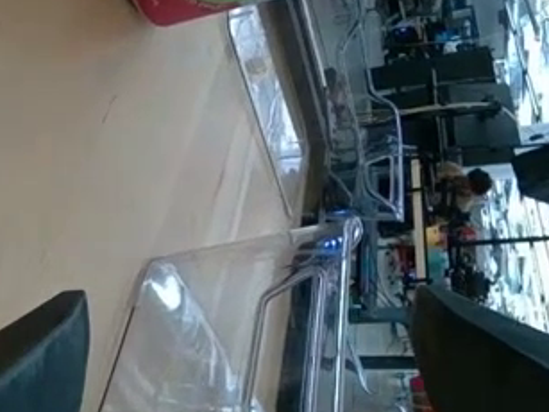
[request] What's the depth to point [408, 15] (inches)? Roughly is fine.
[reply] 170 inches.
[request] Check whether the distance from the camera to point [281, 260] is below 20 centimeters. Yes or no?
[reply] No.
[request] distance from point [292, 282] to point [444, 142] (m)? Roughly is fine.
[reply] 3.44 meters.
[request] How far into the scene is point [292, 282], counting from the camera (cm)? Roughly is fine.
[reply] 28 centimeters.
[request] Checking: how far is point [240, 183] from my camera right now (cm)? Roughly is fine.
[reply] 46 centimeters.
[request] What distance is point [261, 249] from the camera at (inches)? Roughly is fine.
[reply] 12 inches.
